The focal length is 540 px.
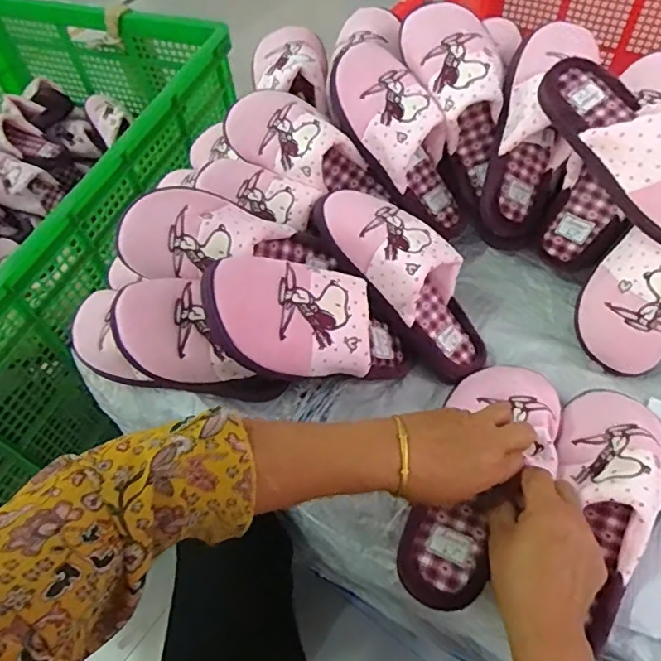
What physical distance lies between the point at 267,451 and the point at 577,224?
447 mm

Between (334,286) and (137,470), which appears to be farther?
(334,286)

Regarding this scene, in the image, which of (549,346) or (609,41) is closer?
(549,346)

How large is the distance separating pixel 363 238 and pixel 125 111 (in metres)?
0.869

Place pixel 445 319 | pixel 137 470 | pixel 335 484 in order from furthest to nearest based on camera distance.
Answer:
pixel 445 319 → pixel 335 484 → pixel 137 470

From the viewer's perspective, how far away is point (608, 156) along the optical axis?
49.9 cm

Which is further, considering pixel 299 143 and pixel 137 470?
pixel 299 143

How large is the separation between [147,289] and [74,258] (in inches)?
14.84

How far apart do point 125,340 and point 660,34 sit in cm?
135.0

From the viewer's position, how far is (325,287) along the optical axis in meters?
0.487

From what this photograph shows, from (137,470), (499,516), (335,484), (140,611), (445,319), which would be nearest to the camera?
(137,470)

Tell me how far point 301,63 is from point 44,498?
0.554 metres

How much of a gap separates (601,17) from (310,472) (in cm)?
135.1

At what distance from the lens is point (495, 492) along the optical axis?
46.7cm

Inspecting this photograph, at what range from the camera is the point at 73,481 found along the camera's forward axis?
1.118 feet

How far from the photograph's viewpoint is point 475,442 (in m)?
0.430

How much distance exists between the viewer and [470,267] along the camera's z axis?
0.661 m

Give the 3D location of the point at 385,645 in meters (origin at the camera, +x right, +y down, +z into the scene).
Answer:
(0.090, 0.517, 0.886)

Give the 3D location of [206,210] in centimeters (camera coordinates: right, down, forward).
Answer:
(-12.1, -11.7, 52.8)

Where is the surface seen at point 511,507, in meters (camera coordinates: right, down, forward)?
(0.149, 0.145, 0.444)

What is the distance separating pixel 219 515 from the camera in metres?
0.378

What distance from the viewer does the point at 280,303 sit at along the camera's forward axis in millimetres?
466

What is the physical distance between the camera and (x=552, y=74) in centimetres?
54.5
